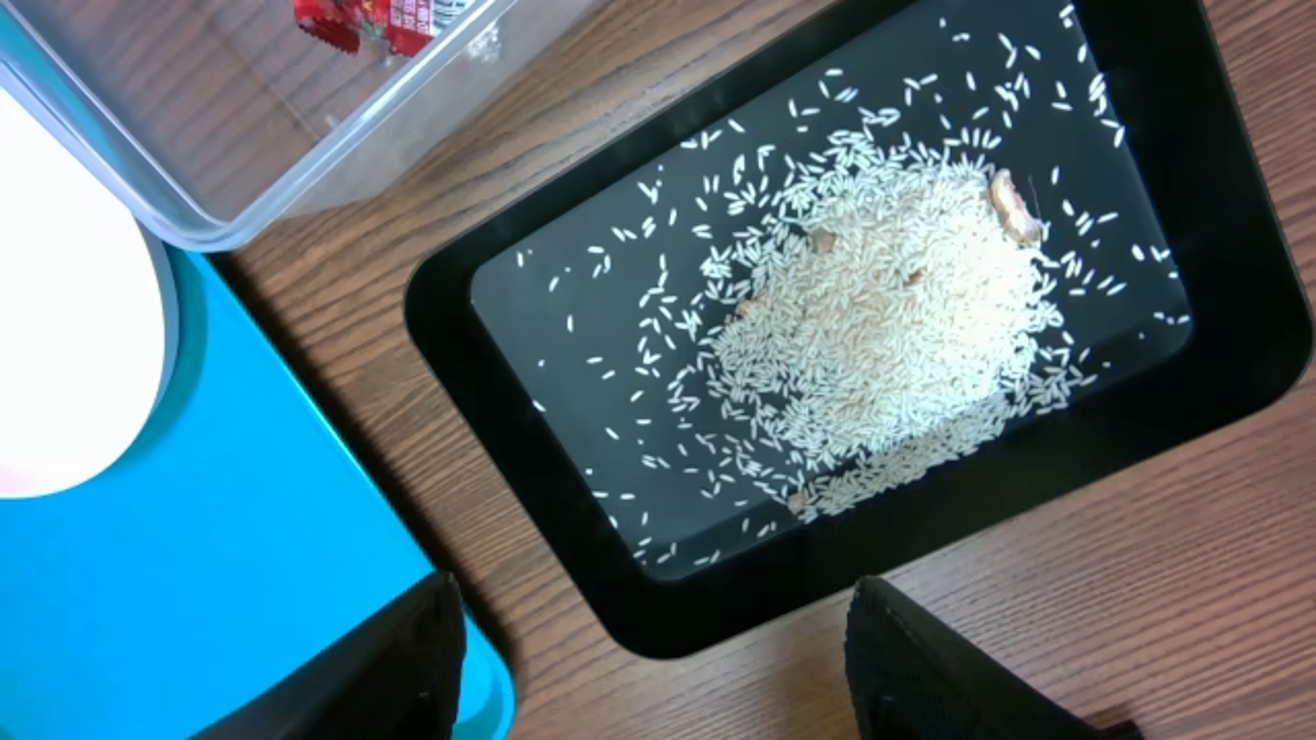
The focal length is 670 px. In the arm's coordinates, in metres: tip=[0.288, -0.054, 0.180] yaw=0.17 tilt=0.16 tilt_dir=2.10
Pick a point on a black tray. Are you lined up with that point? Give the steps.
Black tray: at (1203, 379)
Going straight down, the gripper lands at: (680, 325)
Offset right in the image ~ 0.202 m
Offset up in the image ~ -0.014 m
Image right, in the arm's axes = (cos(yaw), sin(yaw)) = (cos(0.17), sin(0.17)) = (0.986, 0.169)
Image up, in the arm's axes = (-sin(yaw), cos(yaw)) = (-0.169, 0.986)
Move = offset right * image right + offset up * image up = 0.202 * (0.986, 0.169) + (-0.014) * (-0.169, 0.986) = (0.202, 0.020) m
Target = tip + move = (0.288, -0.054) + (0.202, 0.020) = (0.490, -0.034) m
Length of the move = sqrt(0.202**2 + 0.020**2) = 0.203 m
Lined up (within 0.02 m)? 0.203 >= 0.02, so no
